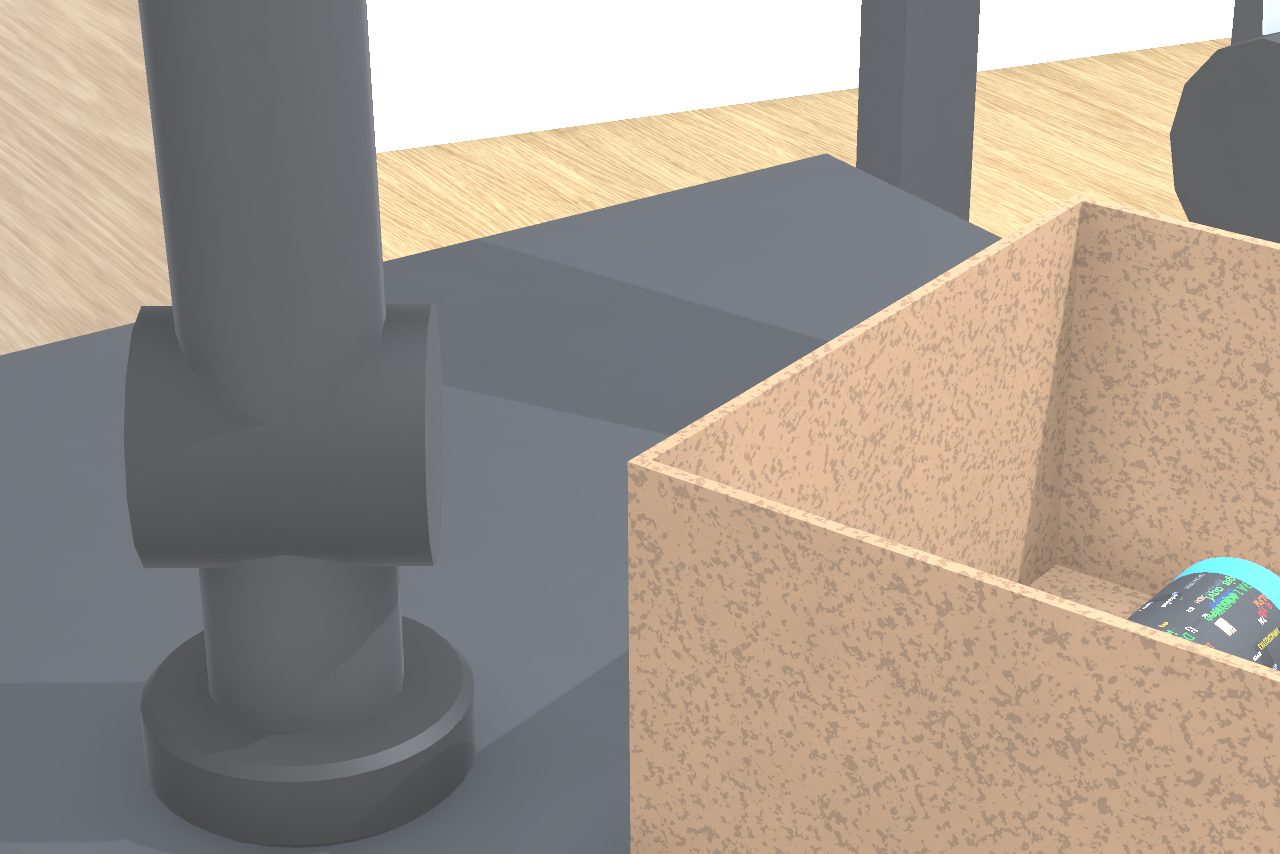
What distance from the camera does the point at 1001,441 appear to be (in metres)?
1.109

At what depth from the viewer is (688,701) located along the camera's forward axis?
92.5 cm

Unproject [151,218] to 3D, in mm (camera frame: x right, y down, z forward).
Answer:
(-443, -189, 2500)

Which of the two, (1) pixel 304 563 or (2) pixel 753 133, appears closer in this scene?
(1) pixel 304 563

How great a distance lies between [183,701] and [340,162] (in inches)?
9.27

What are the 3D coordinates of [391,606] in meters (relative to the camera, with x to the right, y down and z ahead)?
(-0.091, 0.066, 1.011)

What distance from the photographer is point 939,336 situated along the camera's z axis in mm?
1042

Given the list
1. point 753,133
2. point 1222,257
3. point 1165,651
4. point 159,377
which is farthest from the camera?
point 753,133

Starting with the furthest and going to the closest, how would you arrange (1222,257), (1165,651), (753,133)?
1. (753,133)
2. (1222,257)
3. (1165,651)

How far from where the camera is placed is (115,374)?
1369 millimetres

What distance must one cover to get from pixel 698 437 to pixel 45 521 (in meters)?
0.420

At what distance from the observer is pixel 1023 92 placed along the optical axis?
3.766 m

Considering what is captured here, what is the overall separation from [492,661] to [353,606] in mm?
137

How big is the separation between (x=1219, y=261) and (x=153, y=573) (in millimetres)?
467

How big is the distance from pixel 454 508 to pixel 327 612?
10.05 inches

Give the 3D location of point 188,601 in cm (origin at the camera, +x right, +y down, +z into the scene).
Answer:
(-19.1, 7.4, 116.4)

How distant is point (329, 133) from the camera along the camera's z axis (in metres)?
0.897

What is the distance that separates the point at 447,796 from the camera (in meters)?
1.023

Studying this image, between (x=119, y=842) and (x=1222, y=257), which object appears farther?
(x=1222, y=257)

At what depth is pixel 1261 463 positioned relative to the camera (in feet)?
3.617

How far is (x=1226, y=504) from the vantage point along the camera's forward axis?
112.0cm

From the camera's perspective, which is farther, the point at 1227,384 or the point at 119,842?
the point at 1227,384

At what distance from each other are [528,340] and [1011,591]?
611 millimetres
